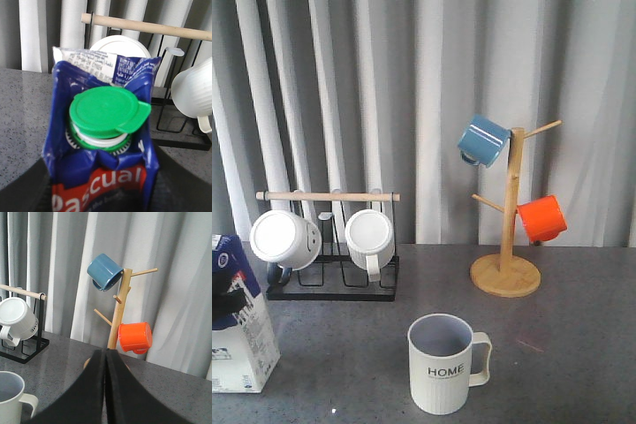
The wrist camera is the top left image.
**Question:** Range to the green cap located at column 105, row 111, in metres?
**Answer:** It's roughly 0.087 metres from the lens.

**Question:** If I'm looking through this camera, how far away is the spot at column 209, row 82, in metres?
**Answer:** That's 0.269 metres.

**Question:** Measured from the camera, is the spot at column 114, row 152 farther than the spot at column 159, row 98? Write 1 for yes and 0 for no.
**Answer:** 0

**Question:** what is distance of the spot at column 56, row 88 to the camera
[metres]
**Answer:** 0.092 metres or so.

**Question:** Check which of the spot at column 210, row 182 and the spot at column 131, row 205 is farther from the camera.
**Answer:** Farther: the spot at column 210, row 182

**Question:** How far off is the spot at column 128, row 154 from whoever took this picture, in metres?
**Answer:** It's roughly 0.088 metres from the lens.

